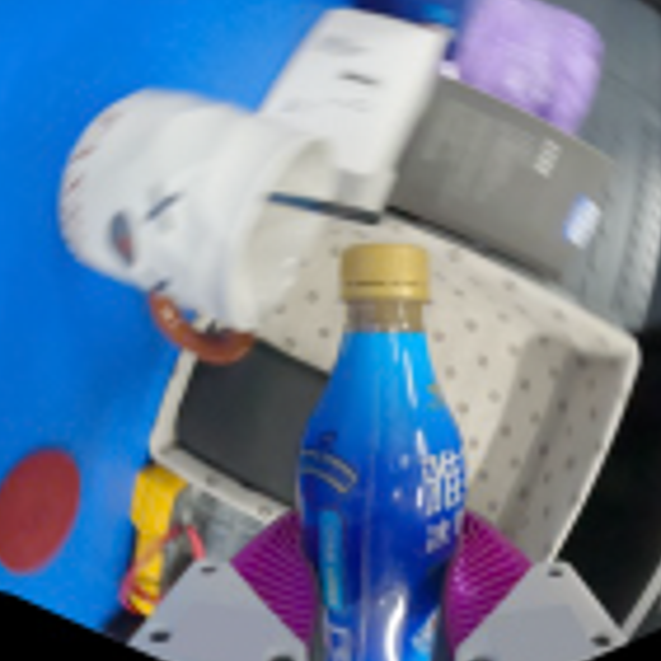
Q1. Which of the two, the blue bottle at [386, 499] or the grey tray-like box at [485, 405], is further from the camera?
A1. The grey tray-like box sits farther back.

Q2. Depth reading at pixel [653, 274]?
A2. Looks like 53.2 cm.

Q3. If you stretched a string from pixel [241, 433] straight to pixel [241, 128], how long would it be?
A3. I get 23.0 cm.

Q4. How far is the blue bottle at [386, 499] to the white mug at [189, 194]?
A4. Close to 10.4 cm.

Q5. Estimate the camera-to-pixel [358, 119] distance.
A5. Its depth is about 25.0 cm.

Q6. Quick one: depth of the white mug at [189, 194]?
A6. It's roughly 11.7 cm from the lens.

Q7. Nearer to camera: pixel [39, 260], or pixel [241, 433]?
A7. The closer one is pixel [39, 260].

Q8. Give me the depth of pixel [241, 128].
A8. 12.6 cm, roughly.

